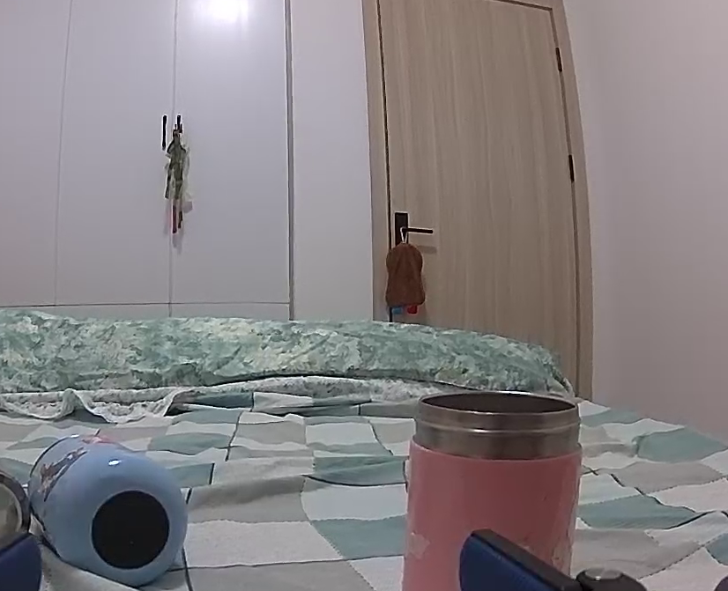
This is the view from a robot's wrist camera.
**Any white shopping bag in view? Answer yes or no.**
No

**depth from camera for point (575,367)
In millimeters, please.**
2634

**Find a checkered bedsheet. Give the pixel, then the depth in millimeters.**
(272,578), 357 mm

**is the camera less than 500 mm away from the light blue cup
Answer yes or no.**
Yes

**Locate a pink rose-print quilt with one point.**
Not in view

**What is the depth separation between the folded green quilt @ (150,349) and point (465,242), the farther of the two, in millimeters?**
1373

